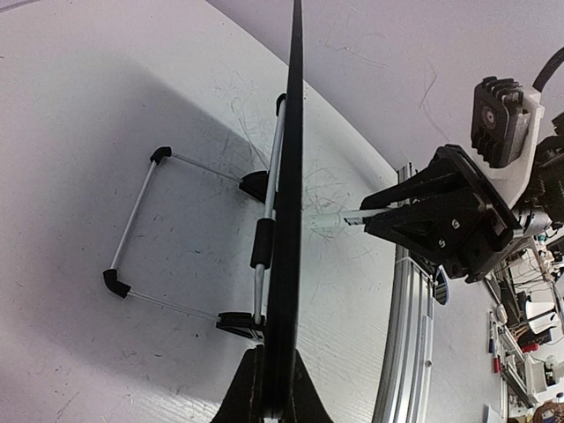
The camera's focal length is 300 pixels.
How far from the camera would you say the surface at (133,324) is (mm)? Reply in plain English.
Measured from the camera, the surface at (133,324) is 203 millimeters away.
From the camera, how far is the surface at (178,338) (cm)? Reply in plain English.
The camera is separated from the surface at (178,338) by 21.9 centimeters.
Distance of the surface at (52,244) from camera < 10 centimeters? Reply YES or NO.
NO
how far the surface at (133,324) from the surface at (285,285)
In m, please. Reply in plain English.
The surface at (285,285) lies at a distance from the surface at (133,324) of about 0.192 meters.
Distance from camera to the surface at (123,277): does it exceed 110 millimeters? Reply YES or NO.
YES
